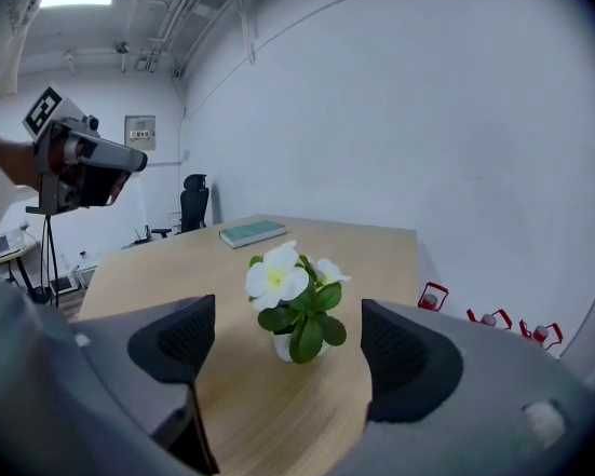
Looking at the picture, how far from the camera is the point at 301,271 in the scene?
141 mm

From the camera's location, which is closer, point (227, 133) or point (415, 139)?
point (415, 139)

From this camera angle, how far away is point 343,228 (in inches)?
28.34

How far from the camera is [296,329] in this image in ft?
0.456

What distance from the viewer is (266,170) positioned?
3.485 ft

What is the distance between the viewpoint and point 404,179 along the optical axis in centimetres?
60.2

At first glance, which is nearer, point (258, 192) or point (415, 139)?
point (415, 139)

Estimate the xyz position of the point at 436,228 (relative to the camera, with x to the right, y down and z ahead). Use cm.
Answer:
(58.2, -3.0, 57.4)

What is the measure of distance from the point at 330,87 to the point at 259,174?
723 mm

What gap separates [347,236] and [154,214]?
2586mm

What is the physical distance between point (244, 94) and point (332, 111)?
82.2 centimetres

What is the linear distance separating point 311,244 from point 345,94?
29.14 inches

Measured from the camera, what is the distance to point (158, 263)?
16.86 inches

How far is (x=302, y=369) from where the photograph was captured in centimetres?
16.9

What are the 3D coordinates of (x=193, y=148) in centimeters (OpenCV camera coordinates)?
(-135.5, -116.5, 171.3)

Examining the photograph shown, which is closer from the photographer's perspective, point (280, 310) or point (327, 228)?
point (280, 310)

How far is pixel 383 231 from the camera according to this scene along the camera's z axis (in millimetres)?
643

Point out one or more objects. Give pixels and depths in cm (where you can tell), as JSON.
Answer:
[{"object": "pale pot", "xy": [283, 348], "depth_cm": 17.5}, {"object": "light wooden table", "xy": [265, 425]}]
